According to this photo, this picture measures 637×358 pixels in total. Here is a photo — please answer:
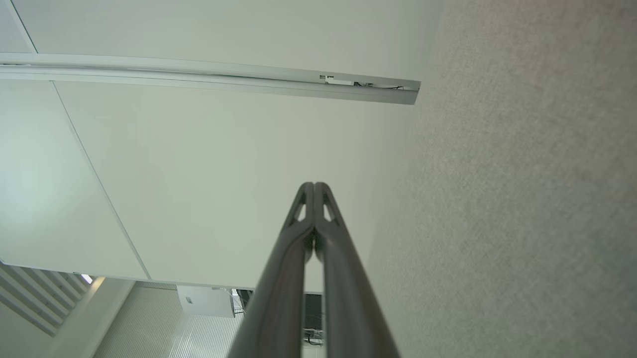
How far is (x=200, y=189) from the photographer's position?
2.791 ft

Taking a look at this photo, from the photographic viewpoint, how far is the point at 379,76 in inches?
24.42

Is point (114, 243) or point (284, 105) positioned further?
point (114, 243)

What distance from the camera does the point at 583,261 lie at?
4.58 inches

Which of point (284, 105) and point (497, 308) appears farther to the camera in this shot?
point (284, 105)

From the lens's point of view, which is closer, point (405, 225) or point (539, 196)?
point (539, 196)

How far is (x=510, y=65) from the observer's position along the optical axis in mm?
172

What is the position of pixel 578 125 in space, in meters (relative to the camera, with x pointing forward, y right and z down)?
(0.123, 0.137, -0.027)

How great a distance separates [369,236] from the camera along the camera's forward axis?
95.7cm

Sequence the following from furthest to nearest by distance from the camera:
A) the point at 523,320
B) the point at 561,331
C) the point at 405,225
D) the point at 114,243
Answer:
the point at 114,243 > the point at 405,225 > the point at 523,320 > the point at 561,331

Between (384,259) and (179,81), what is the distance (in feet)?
2.158

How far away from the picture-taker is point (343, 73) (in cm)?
61.9

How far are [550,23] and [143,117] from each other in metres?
0.864

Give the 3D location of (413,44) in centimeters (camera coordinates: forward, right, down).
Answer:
(57.4, 22.8, -31.2)

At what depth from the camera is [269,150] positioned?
75.8 cm

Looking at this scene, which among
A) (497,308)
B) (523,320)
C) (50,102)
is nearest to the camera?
(523,320)

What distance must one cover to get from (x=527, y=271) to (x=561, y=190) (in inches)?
2.13

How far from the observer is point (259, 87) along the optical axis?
2.108 feet

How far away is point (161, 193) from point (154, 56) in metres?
0.466

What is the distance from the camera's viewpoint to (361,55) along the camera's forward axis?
593 millimetres

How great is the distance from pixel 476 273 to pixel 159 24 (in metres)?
0.766

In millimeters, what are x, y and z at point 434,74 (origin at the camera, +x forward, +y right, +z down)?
(301, 145, -126)

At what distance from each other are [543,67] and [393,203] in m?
0.279
